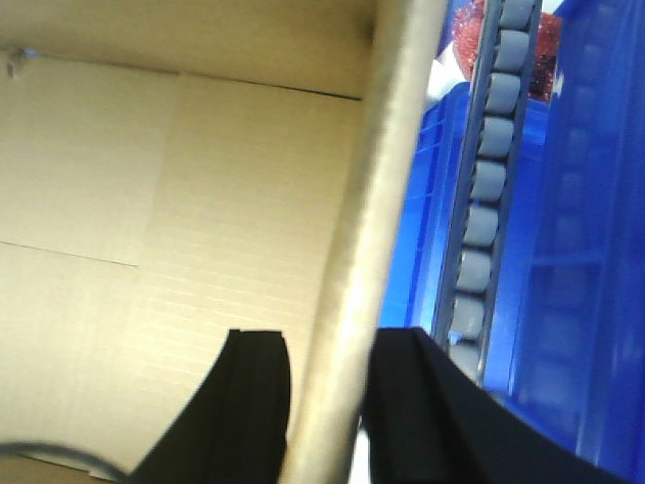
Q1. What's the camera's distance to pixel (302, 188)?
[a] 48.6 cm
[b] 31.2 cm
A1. [b]

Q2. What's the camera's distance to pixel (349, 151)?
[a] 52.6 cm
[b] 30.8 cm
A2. [b]

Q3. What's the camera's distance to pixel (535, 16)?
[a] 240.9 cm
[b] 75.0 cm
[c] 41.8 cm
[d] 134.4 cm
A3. [c]

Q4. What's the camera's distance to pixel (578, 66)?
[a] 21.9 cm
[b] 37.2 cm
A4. [b]

